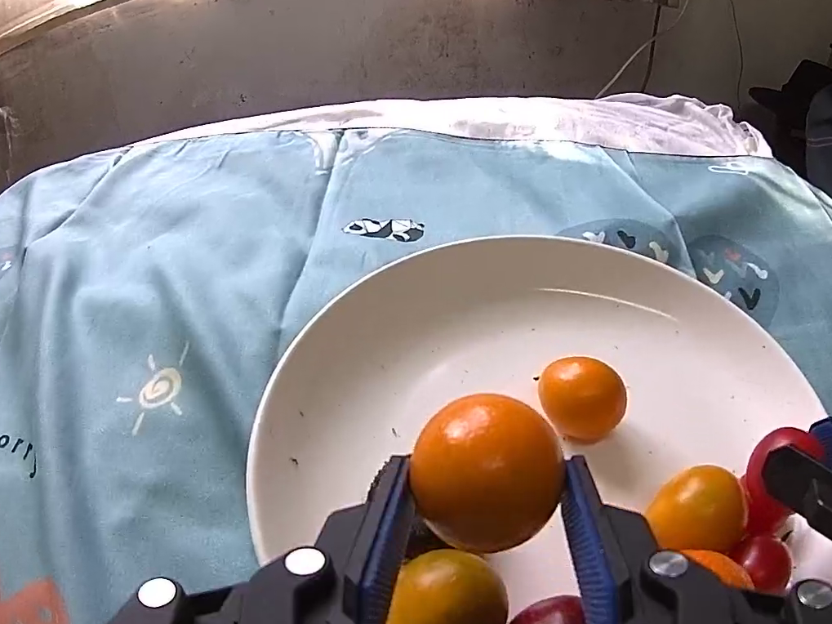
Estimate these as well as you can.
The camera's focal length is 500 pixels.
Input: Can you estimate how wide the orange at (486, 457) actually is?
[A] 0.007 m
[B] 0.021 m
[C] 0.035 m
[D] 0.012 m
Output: [C] 0.035 m
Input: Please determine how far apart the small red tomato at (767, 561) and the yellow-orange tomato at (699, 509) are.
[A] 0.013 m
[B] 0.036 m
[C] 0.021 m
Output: [B] 0.036 m
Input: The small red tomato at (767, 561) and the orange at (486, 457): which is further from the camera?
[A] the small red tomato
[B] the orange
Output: [A] the small red tomato
